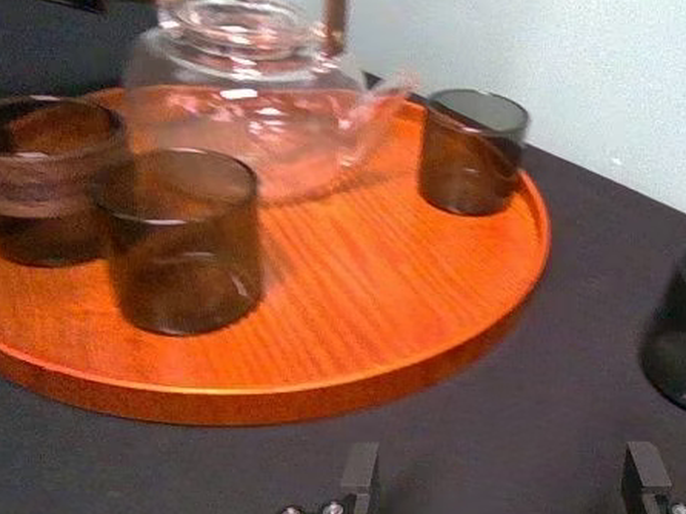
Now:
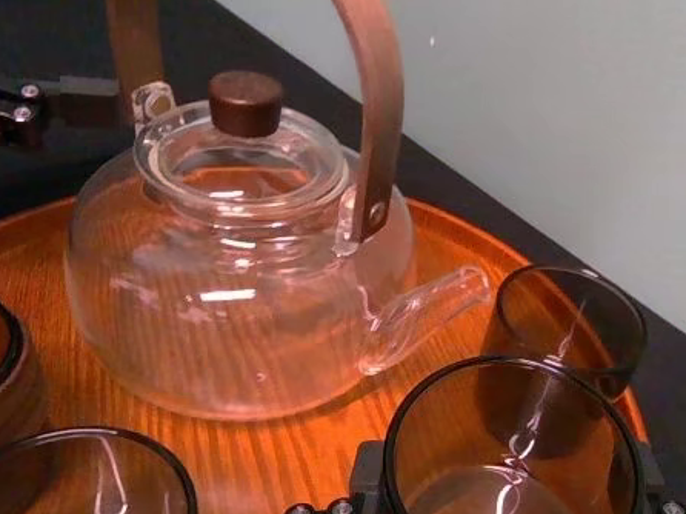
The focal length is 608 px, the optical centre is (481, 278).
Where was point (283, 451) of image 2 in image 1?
[292, 218]
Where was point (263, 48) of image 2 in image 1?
hidden
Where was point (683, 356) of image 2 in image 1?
[569, 173]
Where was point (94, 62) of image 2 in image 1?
[69, 22]
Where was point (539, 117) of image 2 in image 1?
[444, 23]
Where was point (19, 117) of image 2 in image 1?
out of view
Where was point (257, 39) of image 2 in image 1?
hidden
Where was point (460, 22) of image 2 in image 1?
out of view
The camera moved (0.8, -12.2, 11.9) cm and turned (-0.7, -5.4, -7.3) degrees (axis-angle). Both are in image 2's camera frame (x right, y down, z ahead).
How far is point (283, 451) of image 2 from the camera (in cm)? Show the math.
In image 1: (292, 218)
Lens distortion: small
Without the rotation = (292, 218) rotated by (0.7, 5.4, 7.3) degrees = (362, 193)
Parallax in y = 193 - 451 = -258 px
Pixels from centre = 193 - 278 = -85 px
Depth = (focal length * move down - pixels from centre * move ahead) / parallax = (608 * (-12.2) - (-85) * 11.9) / (-258) = (-7417.6 - (-1011.5)) / (-258) = -6406.1 / (-258) = 24.8 cm
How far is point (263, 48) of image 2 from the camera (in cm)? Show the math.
In image 1: hidden, so can't triangulate
Depth by eye ~ 58.2 cm
